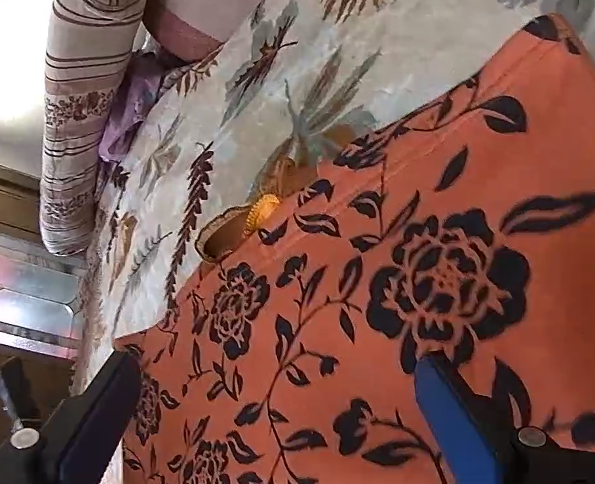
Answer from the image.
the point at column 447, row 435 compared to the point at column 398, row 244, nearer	The point at column 447, row 435
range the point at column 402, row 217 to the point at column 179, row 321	265 mm
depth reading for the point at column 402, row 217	200 mm
